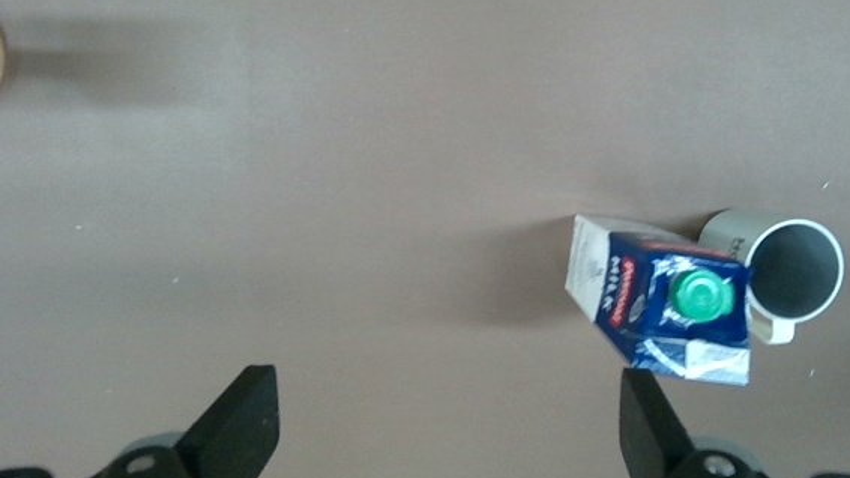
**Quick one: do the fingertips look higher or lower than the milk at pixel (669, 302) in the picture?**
lower

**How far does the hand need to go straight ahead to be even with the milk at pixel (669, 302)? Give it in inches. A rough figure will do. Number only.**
7

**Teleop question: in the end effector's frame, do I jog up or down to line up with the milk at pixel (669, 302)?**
down

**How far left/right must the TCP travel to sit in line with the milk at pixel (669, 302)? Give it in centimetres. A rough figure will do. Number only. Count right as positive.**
12

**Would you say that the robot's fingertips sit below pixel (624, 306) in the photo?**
yes

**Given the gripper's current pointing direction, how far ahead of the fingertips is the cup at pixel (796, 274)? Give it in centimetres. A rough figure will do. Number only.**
34

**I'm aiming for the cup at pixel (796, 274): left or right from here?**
right

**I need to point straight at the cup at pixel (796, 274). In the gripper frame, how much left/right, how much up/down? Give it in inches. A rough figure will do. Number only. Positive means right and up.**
11, -2

